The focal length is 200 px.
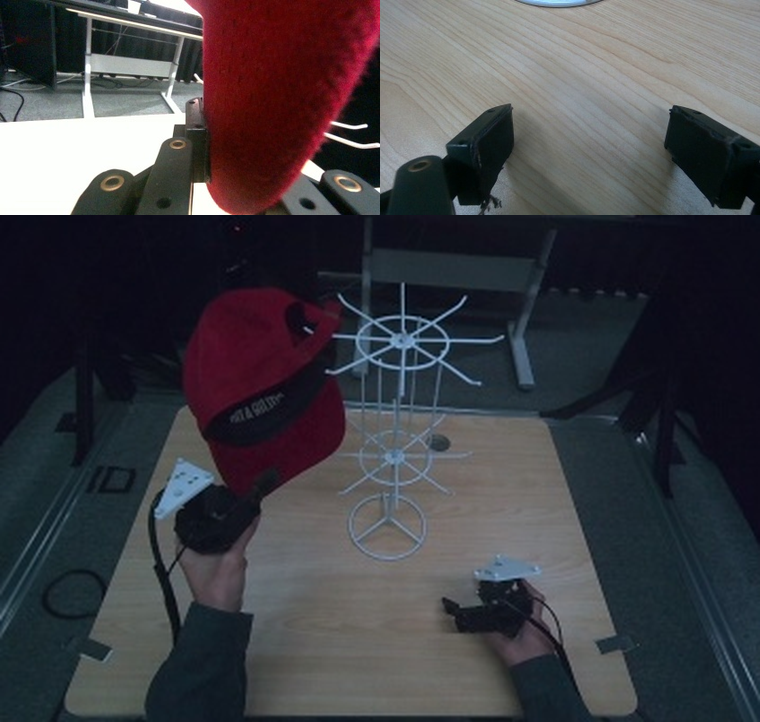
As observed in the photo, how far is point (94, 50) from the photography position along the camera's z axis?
165.8cm

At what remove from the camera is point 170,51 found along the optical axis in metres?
1.940

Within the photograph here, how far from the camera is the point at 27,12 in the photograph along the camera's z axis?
1.240 m

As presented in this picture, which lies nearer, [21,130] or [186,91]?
[21,130]

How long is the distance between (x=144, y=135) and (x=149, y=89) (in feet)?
5.552

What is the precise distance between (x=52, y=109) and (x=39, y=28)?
538mm

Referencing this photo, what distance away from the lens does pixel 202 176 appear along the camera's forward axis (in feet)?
0.292

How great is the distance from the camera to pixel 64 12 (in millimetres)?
1535

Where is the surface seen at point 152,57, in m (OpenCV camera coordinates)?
(-0.365, -0.489, 1.903)

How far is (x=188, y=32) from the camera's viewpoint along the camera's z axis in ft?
3.784

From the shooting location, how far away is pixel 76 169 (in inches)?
12.83

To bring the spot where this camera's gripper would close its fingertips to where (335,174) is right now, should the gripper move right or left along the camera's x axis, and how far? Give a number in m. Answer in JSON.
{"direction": "right", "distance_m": 0.037}

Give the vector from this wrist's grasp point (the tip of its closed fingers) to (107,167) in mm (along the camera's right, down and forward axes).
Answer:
(-158, 99, 234)

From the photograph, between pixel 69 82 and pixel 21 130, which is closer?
pixel 21 130

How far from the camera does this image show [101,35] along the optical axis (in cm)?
161.6

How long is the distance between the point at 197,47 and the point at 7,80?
1.733 m

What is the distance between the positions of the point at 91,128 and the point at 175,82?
6.773 feet

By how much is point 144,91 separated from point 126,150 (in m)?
1.657

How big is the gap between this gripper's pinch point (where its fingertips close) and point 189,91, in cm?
224.0

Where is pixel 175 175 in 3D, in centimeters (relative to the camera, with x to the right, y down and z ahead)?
(-0.5, 2.1, 5.9)

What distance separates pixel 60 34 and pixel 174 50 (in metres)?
0.981

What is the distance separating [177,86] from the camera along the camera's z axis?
2379 millimetres

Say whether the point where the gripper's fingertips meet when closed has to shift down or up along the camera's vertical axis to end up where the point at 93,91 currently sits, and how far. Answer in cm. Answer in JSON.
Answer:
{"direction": "up", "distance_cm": 14.9}

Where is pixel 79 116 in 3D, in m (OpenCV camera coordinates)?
(-0.792, 0.066, 1.383)

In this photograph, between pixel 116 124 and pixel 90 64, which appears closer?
pixel 116 124

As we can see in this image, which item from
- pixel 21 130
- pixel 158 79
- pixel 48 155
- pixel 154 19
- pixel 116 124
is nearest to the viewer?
pixel 48 155

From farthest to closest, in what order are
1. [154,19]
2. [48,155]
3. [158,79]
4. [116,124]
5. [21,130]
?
[158,79] → [154,19] → [116,124] → [21,130] → [48,155]
